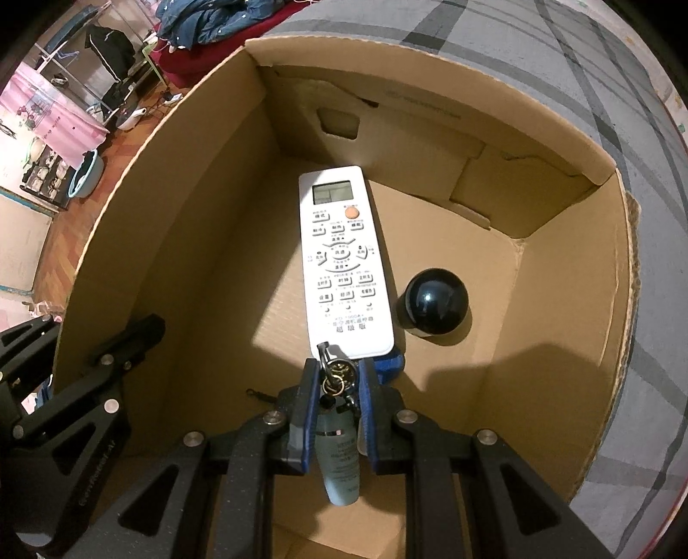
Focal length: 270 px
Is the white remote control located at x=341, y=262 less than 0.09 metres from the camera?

no

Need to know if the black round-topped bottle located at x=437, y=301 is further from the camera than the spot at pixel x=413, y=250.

no

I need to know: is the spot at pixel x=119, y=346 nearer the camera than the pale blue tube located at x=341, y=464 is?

yes

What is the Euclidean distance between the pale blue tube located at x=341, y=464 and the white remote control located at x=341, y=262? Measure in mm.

120 millimetres

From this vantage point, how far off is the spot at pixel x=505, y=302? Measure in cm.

16.6 centimetres

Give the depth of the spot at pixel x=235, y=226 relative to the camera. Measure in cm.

18.6 centimetres

